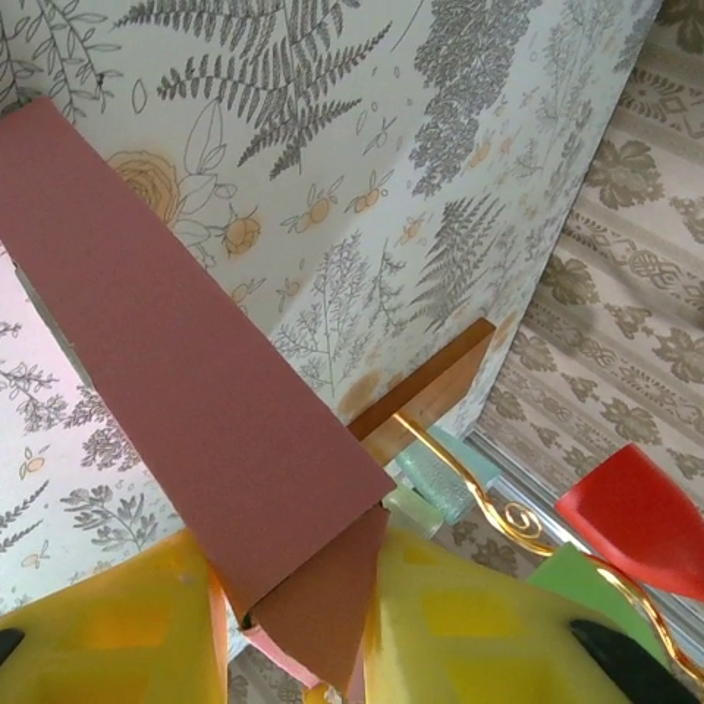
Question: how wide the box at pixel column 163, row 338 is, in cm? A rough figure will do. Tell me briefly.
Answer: To grasp the box at pixel column 163, row 338, the gripper must open about 3 centimetres.

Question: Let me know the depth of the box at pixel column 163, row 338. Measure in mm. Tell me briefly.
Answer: The camera sees the box at pixel column 163, row 338 at a depth of 105 millimetres.

